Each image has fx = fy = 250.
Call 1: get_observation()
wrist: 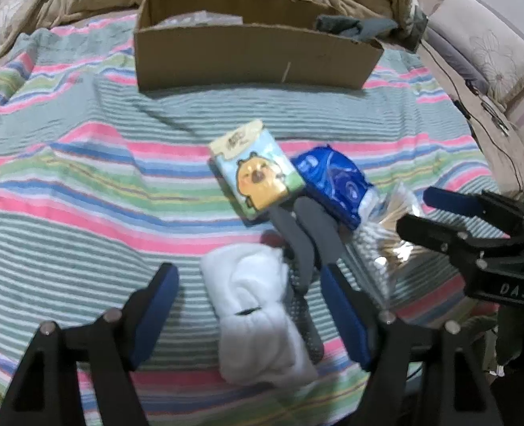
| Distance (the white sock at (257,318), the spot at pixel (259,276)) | 2.3 cm. |
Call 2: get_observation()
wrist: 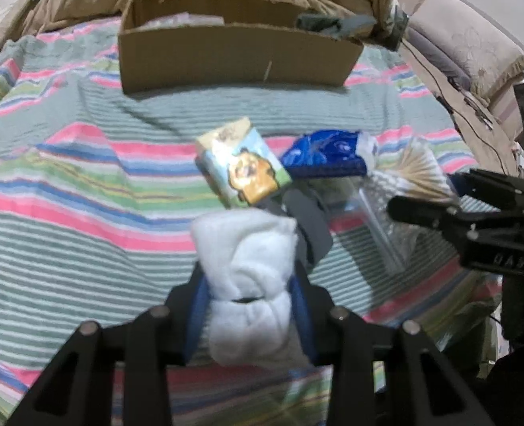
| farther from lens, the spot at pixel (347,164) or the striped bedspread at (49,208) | The spot at pixel (347,164). |
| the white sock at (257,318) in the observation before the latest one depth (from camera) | 11.8 cm. |
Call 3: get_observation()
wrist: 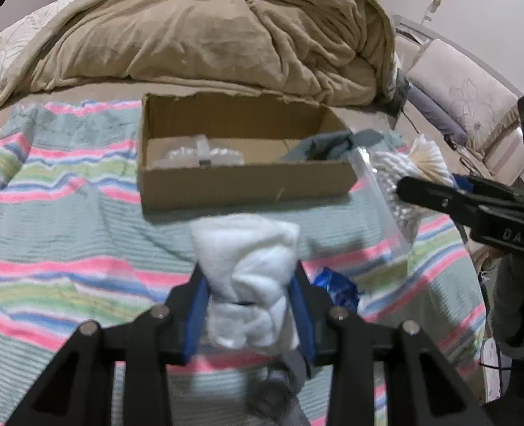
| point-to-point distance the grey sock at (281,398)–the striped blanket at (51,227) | 26.5 cm. |
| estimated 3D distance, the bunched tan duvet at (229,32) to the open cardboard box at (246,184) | 39.2 cm. |
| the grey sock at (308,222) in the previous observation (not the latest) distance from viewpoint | 15.9 cm. |
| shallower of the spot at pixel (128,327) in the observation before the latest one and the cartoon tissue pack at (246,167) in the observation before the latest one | The spot at pixel (128,327) in the observation before the latest one. |
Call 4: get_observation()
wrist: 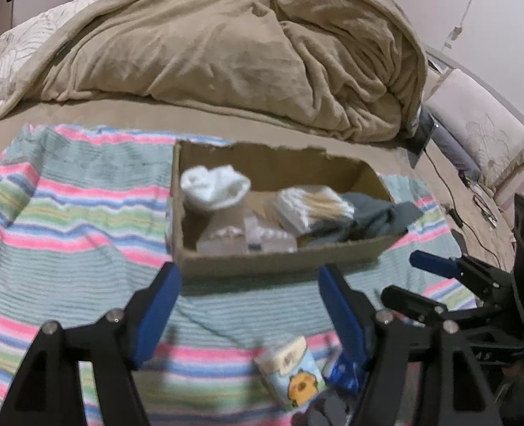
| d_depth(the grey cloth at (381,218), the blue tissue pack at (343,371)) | 4.3 cm. |
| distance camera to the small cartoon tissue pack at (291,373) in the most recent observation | 17.8 cm. |
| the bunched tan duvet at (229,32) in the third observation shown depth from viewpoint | 40.4 cm. |
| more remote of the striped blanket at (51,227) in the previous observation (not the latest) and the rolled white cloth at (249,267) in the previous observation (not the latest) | The striped blanket. |
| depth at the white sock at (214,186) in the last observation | 18.1 cm. |
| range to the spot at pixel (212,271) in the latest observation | 19.4 cm. |
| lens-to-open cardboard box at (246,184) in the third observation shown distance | 22.8 cm. |
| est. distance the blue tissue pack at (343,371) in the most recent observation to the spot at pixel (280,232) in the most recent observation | 16.7 cm. |
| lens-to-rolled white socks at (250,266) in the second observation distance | 10.5 cm. |
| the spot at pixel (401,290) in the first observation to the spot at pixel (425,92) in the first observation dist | 37.4 cm. |
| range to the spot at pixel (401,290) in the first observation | 18.4 cm. |
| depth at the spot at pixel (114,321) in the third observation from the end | 9.8 cm. |
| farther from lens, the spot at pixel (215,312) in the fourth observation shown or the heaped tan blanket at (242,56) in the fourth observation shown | The heaped tan blanket at (242,56) in the fourth observation shown. |
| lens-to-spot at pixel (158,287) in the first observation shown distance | 9.0 cm. |
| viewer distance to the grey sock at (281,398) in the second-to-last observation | 15.7 cm. |
